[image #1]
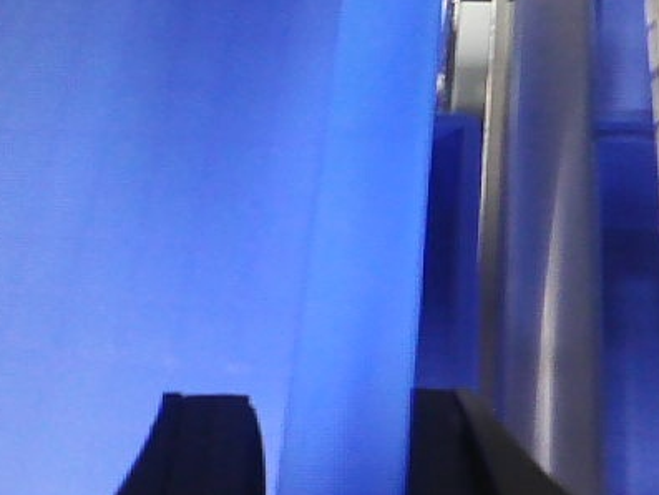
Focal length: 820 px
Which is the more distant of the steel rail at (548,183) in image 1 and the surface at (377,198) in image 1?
The steel rail at (548,183) in image 1.

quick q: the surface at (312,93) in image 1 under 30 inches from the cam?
Yep.

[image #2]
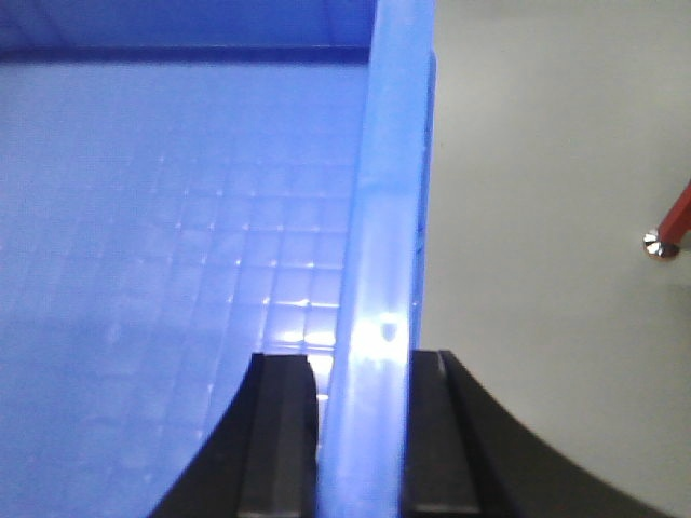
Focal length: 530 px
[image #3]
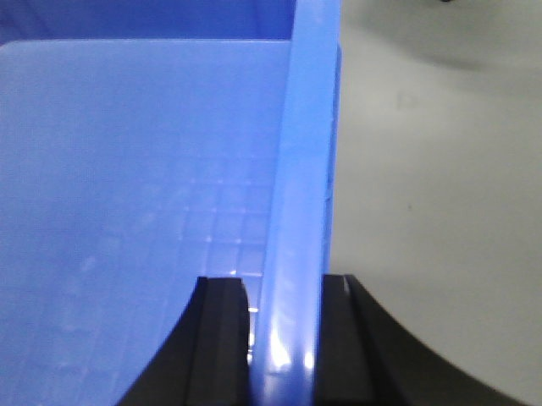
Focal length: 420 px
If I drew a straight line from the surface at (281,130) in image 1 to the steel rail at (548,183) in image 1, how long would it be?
5.3 inches.

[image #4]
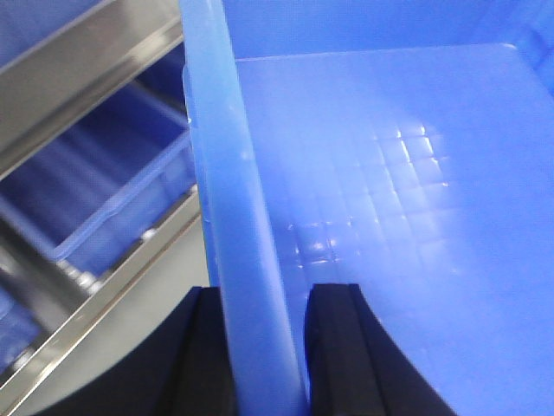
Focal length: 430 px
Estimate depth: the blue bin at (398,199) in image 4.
12.2 inches.

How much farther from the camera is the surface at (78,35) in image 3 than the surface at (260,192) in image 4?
9.2 inches.

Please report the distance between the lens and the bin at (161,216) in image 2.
11.8 inches.

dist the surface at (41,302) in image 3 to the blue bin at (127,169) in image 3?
4.1 inches.

